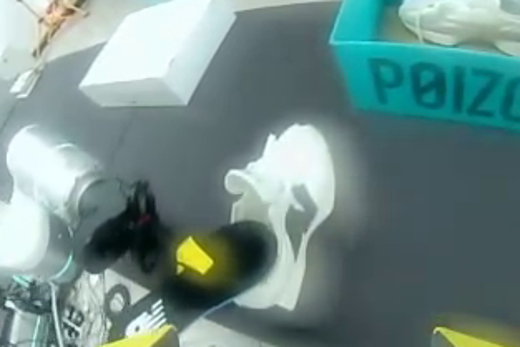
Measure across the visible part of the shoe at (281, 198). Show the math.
True span ≈ 25.7 cm
Endpoints: (275, 135), (292, 309)
Span in the image = √((292 - 275)² + (309 - 135)²) = 175 px
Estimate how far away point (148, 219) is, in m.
0.378
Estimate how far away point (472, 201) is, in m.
0.464
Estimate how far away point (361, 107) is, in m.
0.569
